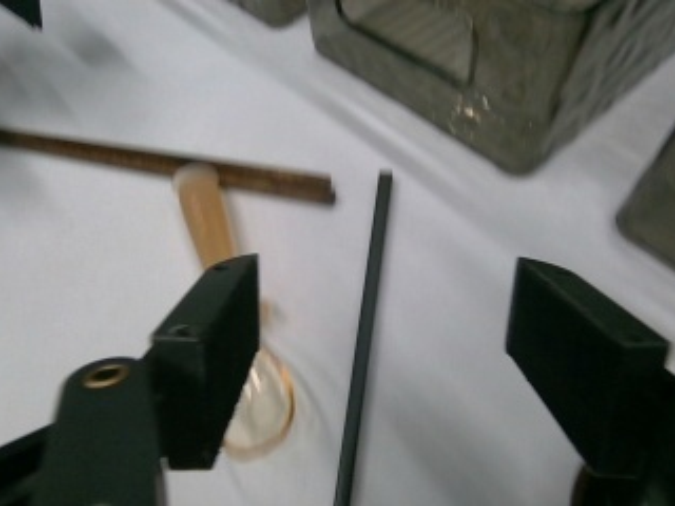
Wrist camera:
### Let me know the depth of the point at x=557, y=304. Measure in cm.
8.2 cm.

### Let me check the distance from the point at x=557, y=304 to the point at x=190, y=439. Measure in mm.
66 mm.

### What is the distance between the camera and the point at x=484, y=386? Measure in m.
0.155 m.

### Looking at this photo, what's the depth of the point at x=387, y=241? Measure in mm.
191 mm.

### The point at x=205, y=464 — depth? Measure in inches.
2.8 in.

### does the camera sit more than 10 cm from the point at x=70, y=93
Yes.

